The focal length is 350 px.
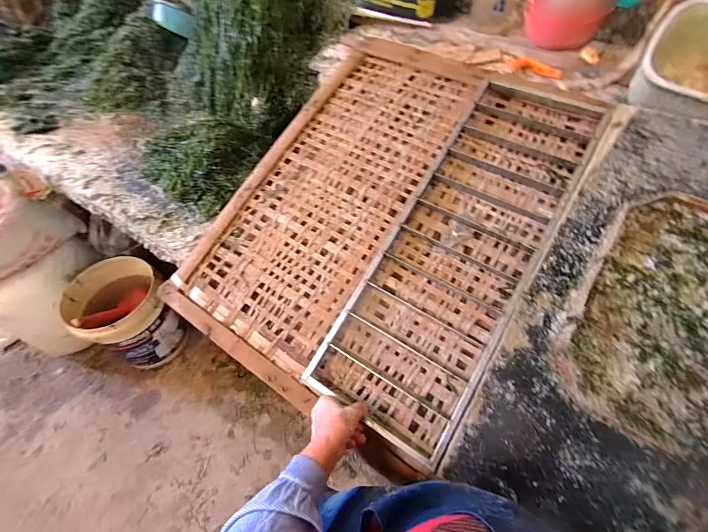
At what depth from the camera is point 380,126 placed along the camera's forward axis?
2.549 feet

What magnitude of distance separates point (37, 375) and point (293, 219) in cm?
146.2

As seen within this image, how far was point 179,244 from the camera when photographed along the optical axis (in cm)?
82.8

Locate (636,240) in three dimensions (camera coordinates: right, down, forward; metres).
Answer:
(0.456, -0.041, 0.557)

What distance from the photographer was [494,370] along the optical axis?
0.529m

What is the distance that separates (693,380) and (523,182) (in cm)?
40.1

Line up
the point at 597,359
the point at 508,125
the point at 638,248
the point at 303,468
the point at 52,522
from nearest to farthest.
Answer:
the point at 303,468 < the point at 597,359 < the point at 638,248 < the point at 508,125 < the point at 52,522

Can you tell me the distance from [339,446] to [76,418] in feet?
4.557

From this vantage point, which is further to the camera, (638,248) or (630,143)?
(630,143)

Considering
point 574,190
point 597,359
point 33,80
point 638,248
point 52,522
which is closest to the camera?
point 597,359

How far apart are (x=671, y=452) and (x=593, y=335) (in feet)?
0.527

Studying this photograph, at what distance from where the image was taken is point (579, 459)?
0.474 metres

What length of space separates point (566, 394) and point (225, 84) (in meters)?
1.184

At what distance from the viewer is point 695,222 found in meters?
0.550

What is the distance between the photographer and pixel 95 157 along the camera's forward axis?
1.071m

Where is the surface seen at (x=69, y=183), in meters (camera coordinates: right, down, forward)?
(-0.813, -0.236, 0.988)

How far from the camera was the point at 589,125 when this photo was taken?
0.681 m

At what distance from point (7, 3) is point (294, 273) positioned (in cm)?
220.4

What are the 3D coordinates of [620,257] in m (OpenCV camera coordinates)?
(0.426, -0.014, 0.553)

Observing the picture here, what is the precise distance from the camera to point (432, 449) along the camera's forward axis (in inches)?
21.09

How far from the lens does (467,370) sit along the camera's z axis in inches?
22.37

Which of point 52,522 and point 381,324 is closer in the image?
point 381,324

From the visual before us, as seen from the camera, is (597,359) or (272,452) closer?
(597,359)
